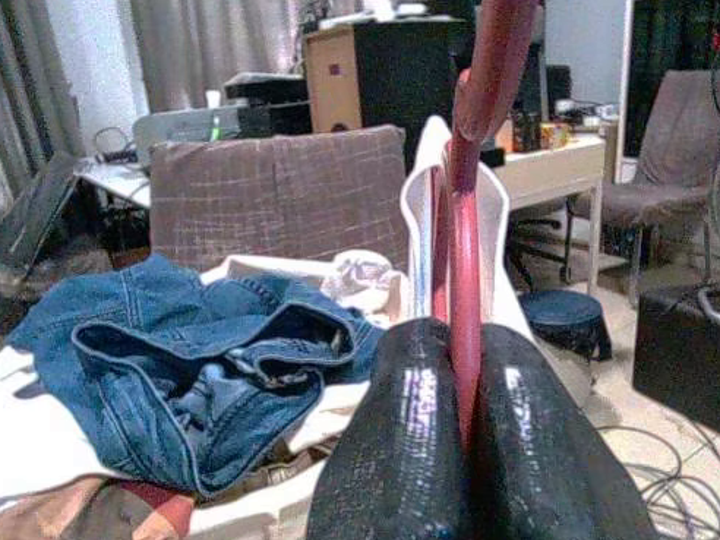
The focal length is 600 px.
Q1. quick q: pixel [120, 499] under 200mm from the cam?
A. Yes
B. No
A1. B

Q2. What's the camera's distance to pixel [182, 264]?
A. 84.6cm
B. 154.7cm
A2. A

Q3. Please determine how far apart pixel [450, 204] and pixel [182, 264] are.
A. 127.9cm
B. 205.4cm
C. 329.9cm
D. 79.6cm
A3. D

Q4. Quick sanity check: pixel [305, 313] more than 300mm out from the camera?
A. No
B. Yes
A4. B

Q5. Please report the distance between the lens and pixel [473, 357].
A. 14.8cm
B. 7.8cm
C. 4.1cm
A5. B

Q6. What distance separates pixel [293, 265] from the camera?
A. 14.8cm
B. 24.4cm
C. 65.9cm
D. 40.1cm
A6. C

